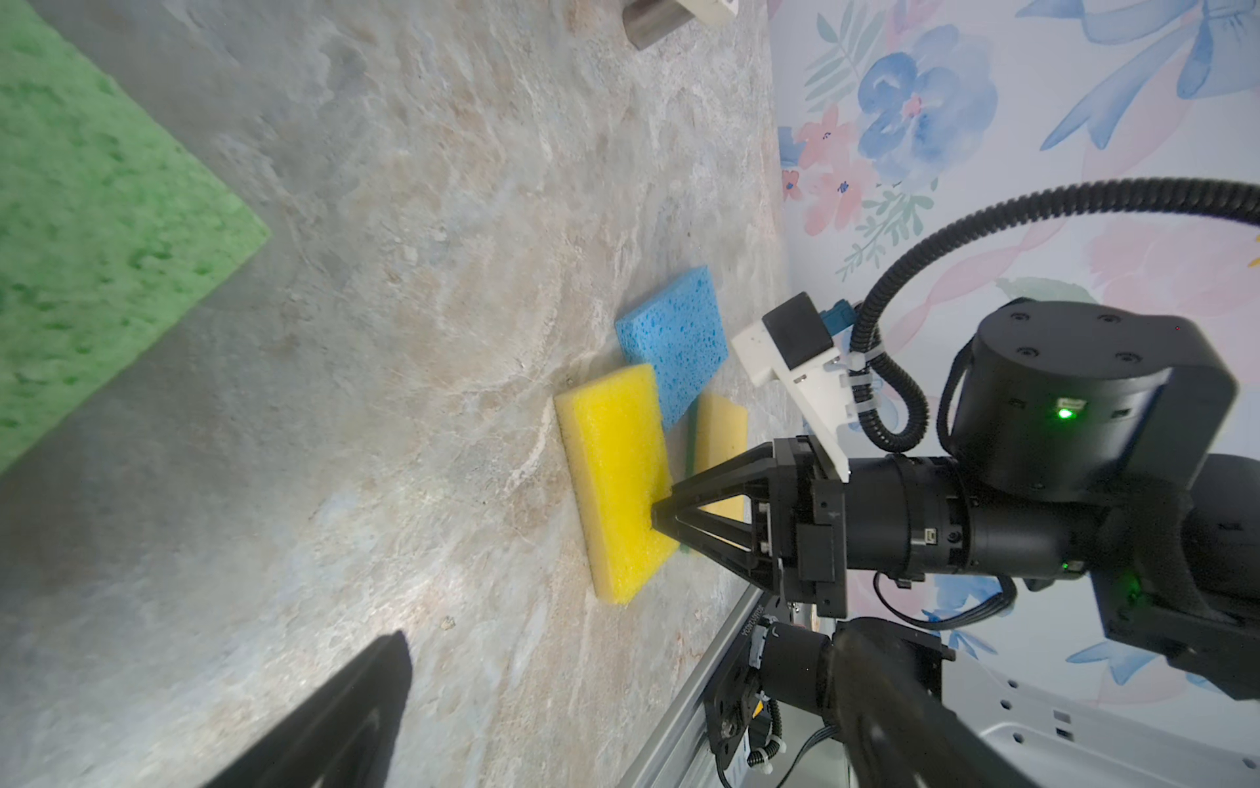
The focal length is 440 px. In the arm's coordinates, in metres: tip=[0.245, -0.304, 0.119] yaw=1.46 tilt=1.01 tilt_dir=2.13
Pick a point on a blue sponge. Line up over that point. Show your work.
Blue sponge: at (671, 335)
Going straight down, the gripper lands at: (380, 572)
Offset right in the picture ≈ 0.180 m
Offset up in the picture ≈ 0.115 m
Picture right, in the arm's axes = (cos(yaw), sin(yaw)) = (cos(1.46), sin(1.46)) = (0.111, 0.994)
Picture up, in the arm's axes = (-sin(yaw), cos(yaw)) = (-0.994, 0.111)
Move = offset right × picture right + offset up × picture up = 0.180 × (0.111, 0.994) + 0.115 × (-0.994, 0.111) = (-0.094, 0.192) m
Goal = tip + move = (0.245, -0.304) + (-0.094, 0.192) = (0.151, -0.112) m
Length of the move = √((-0.094)² + 0.192²) = 0.214 m
Lined up to begin with (within 0.02 m)? 0.214 ≥ 0.02, so no
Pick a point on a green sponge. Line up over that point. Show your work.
Green sponge: at (125, 231)
Going straight down, the gripper lands at: (380, 572)
Offset right in the picture ≈ -0.070 m
Offset up in the picture ≈ 0.089 m
Picture right, in the arm's axes = (cos(yaw), sin(yaw)) = (cos(1.46), sin(1.46)) = (0.111, 0.994)
Picture up, in the arm's axes = (-sin(yaw), cos(yaw)) = (-0.994, 0.111)
Move = offset right × picture right + offset up × picture up = -0.070 × (0.111, 0.994) + 0.089 × (-0.994, 0.111) = (-0.096, -0.060) m
Goal = tip + move = (0.245, -0.304) + (-0.096, -0.060) = (0.149, -0.364) m
Length of the move = √((-0.096)² + (-0.060)²) = 0.113 m
Lined up to begin with (within 0.02 m)? 0.113 ≥ 0.02, so no
